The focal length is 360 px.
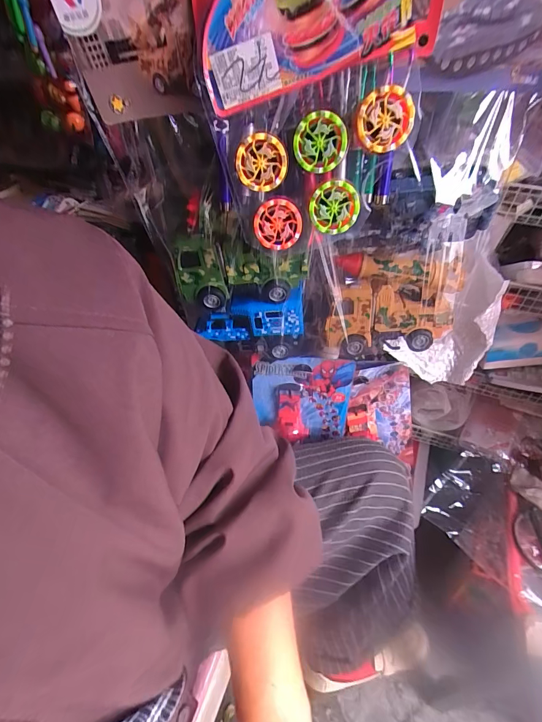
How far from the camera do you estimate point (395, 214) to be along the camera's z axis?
0.34 metres

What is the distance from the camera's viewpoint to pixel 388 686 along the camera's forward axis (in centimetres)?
63.1

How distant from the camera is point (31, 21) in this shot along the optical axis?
105.8 cm

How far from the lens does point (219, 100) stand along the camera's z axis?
0.911 ft

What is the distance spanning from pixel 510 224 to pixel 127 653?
0.58 meters

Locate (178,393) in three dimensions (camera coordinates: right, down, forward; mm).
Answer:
(-56, 20, 218)

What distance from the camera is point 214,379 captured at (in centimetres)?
27.0

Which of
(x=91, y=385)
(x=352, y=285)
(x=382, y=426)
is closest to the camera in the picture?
(x=91, y=385)

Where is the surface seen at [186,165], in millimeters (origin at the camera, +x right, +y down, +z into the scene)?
(-88, -202, 374)

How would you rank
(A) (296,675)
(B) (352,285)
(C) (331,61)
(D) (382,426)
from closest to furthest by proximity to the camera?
(C) (331,61), (A) (296,675), (B) (352,285), (D) (382,426)

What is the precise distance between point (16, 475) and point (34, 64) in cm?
162.1

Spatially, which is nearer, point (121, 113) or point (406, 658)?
point (121, 113)

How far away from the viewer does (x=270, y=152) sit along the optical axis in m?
0.29

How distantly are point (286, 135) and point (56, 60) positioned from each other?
1314mm

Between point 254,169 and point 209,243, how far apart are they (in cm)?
9.2

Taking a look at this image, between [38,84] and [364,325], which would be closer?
[364,325]

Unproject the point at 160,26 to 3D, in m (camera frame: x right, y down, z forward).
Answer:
(-0.080, -0.243, 0.262)

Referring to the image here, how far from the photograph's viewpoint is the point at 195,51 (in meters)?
0.27

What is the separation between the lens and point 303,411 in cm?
53.5

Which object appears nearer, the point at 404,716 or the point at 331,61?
the point at 331,61

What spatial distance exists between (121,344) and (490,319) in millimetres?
458

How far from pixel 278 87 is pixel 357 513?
0.42 m

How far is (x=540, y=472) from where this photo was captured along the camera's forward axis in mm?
578
